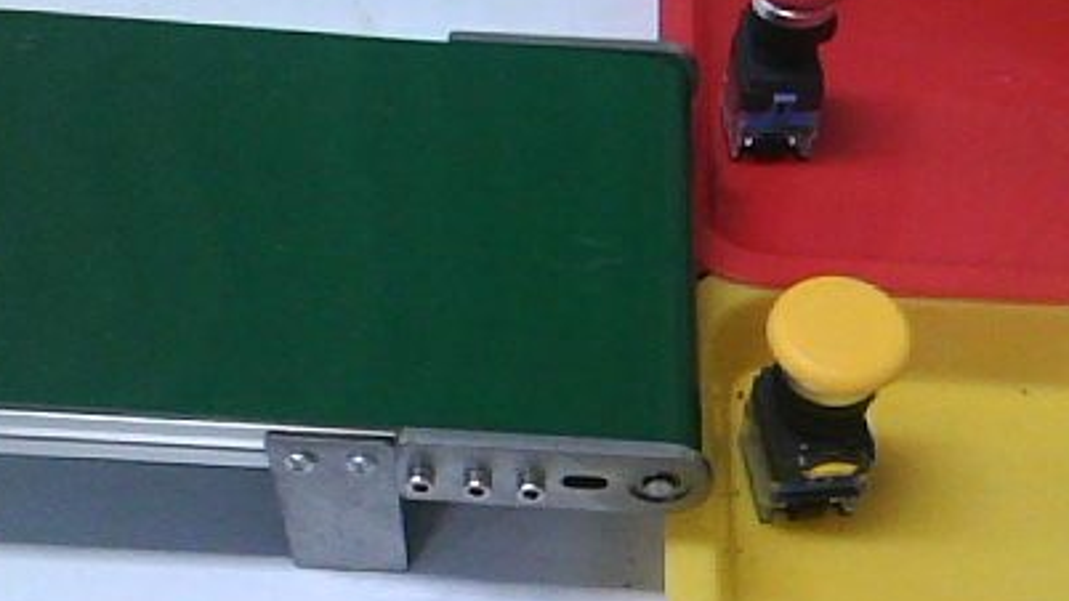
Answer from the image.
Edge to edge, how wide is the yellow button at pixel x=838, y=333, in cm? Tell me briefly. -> Probably around 3.5 cm.
